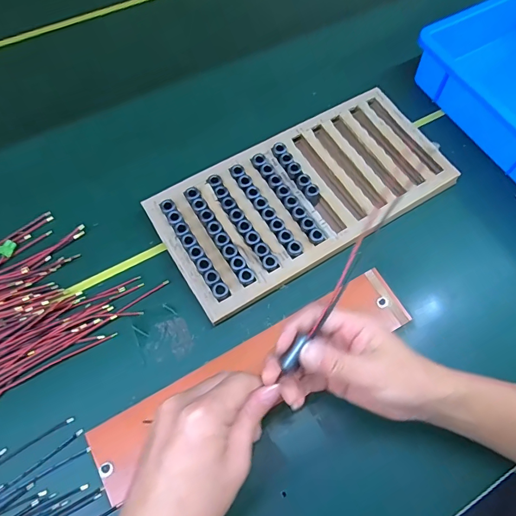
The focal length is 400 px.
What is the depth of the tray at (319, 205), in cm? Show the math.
Opposite edges: (174, 263), (415, 123)
Actual size: about 34.7 cm
Size in pixels = sqrt((415 - 174)^2 + (263 - 123)^2) = 279 px
Distance from the camera = focal length * actual size / size in pixels = 400 * 34.7 / 279 = 49.7 cm
